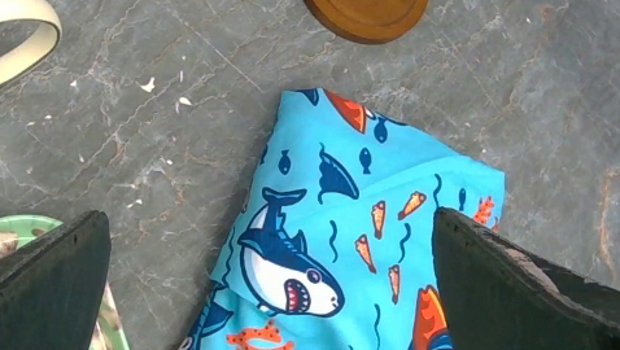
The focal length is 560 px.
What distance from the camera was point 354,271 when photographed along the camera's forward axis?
0.339 metres

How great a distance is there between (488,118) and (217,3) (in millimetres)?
231

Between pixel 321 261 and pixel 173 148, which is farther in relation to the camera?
pixel 173 148

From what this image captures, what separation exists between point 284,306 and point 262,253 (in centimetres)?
3.2

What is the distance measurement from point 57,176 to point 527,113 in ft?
1.194

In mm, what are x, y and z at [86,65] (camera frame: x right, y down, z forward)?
(-142, -69, 343)

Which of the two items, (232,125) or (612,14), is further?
(612,14)

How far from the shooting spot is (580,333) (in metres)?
0.079

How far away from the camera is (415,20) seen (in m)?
0.433

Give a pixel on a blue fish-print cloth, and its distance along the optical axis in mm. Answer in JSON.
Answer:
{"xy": [340, 280], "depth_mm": 330}

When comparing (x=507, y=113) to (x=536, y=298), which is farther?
(x=507, y=113)

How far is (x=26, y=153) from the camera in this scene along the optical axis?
1.056 ft

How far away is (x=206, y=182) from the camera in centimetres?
36.0

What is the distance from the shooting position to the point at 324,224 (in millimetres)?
341

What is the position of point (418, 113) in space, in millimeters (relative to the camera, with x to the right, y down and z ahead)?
(81, -47, 431)

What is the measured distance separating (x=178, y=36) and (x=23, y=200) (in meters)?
0.143

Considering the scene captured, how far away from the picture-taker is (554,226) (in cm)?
46.1

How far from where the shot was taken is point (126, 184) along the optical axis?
1.119 feet
